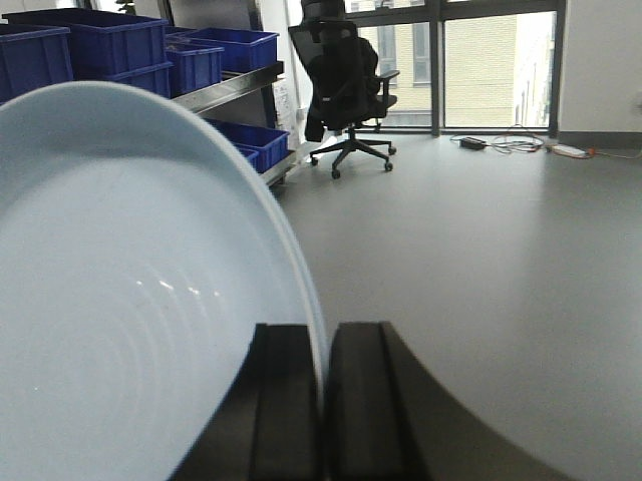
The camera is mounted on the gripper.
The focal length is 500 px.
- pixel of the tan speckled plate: No tan speckled plate visible.
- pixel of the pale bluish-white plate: x=130, y=301
